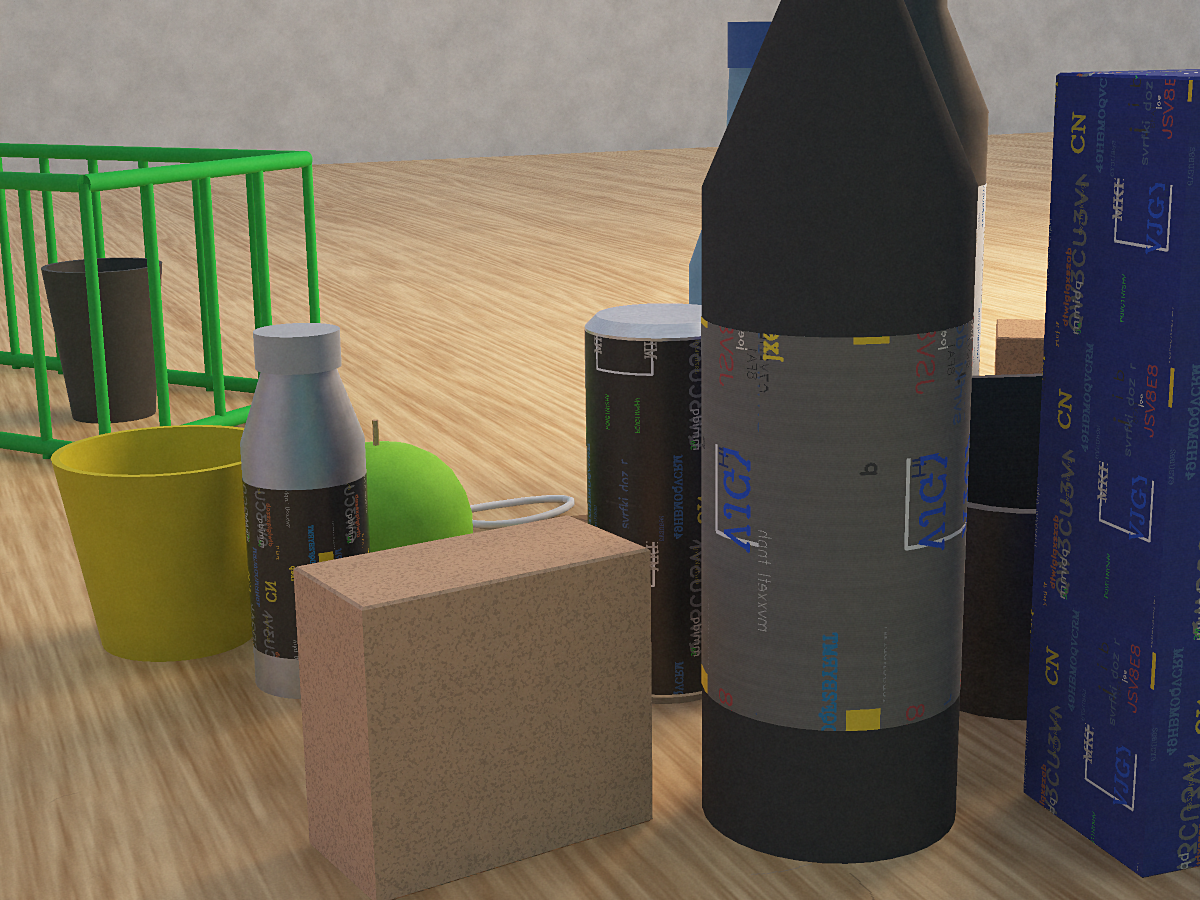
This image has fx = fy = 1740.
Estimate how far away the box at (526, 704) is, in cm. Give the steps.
True span ≈ 10.0 cm
Edge pixels: (302, 718), (651, 697)
Apparent span = √((651 - 302)² + (718 - 697)²) = 350 px
Depth = focal length · true span / apparent span = 1740 · 10.0 / 350 = 49.7 cm
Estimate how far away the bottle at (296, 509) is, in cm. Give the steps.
True span ≈ 4.3 cm
Edge pixels: (244, 513), (367, 506)
Apparent span = √((367 - 244)² + (513 - 506)²) = 123 px
Depth = focal length · true span / apparent span = 1740 · 4.3 / 123 = 60.8 cm
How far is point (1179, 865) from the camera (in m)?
0.481
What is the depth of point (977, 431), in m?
0.796
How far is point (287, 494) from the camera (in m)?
0.599
